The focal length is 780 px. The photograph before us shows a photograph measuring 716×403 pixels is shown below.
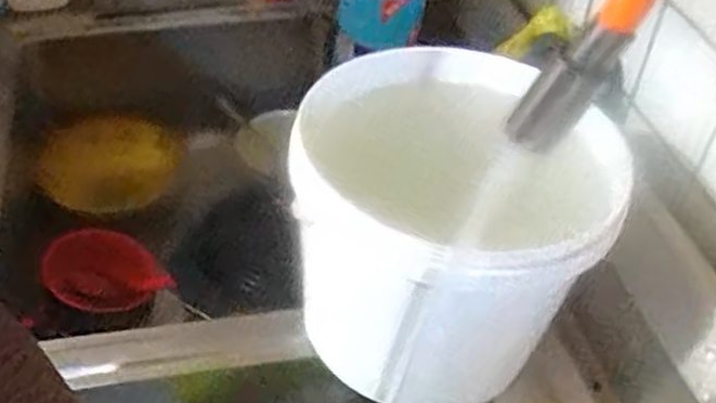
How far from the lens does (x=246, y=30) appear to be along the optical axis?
109.6cm

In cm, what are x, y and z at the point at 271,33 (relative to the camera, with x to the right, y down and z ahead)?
(-12.3, -23.8, 109.0)

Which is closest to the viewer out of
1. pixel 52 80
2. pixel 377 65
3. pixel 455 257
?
pixel 455 257

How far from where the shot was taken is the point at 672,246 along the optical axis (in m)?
0.586

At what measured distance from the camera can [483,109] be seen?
645 mm

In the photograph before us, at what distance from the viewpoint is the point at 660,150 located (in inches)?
26.64

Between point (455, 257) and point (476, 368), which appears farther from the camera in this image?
point (476, 368)

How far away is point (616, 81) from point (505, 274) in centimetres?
30.0

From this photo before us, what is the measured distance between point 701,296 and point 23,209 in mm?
774

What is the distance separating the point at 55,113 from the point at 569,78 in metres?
0.835

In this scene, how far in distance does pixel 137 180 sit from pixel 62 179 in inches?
3.89

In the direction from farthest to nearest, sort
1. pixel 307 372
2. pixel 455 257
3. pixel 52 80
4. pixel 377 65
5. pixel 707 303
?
pixel 52 80 > pixel 307 372 > pixel 377 65 > pixel 707 303 > pixel 455 257

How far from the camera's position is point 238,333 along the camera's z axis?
0.656m

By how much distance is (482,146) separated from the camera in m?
0.639

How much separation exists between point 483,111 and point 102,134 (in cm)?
60.2

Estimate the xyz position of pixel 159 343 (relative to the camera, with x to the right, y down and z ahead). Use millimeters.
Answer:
(-167, 120, 642)

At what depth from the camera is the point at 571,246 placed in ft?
1.650

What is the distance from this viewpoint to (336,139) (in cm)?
65.5

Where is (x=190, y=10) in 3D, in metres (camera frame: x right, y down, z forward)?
(-0.238, -0.271, 1.080)

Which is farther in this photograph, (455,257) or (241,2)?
(241,2)

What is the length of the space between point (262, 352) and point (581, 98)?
39.2 cm

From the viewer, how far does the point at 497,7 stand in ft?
2.794

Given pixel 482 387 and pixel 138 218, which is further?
pixel 138 218
